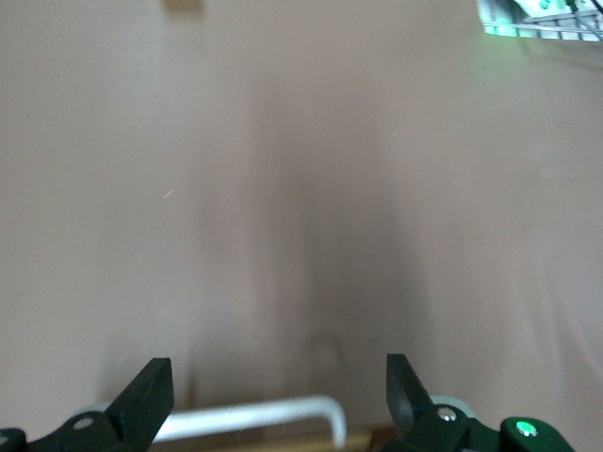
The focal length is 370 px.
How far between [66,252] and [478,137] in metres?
0.557

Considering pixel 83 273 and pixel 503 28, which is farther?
pixel 503 28

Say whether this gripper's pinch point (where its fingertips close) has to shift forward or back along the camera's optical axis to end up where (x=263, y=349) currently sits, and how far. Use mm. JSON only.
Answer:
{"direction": "forward", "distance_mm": 255}

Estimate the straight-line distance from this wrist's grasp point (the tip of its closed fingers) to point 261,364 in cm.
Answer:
27.0

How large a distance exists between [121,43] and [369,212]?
1.267ft

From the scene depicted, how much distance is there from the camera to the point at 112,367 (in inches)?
15.28

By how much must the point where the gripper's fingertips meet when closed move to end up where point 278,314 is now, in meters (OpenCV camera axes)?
(-0.020, 0.037, 0.266)

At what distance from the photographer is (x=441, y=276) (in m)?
0.474

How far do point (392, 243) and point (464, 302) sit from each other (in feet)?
0.397

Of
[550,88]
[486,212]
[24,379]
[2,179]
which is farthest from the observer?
[550,88]

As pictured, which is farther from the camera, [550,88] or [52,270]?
[550,88]

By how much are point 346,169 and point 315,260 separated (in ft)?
0.421

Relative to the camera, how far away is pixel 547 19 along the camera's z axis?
1.923 feet

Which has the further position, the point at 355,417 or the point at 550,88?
the point at 550,88

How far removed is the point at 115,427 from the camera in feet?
0.361

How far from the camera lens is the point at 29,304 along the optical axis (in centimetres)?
38.7

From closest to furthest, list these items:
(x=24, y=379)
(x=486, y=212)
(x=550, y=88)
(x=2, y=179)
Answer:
1. (x=24, y=379)
2. (x=2, y=179)
3. (x=486, y=212)
4. (x=550, y=88)

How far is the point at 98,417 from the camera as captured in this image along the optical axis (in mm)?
107

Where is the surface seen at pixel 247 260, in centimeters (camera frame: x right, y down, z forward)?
(-6.8, 3.6, 43.7)

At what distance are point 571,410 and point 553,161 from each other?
1.130 ft

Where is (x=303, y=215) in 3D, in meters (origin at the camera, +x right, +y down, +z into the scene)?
(-0.001, -0.019, 0.461)

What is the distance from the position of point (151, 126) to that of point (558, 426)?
634 millimetres

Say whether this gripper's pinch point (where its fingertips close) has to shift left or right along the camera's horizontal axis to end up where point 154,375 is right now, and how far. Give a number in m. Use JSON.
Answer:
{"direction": "left", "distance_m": 0.045}

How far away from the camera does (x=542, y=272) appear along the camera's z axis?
0.500 meters

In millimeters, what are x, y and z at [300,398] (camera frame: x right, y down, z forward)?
(-5, 192, 414)

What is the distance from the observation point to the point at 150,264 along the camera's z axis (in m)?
0.417

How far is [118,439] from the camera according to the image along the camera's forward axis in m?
0.103
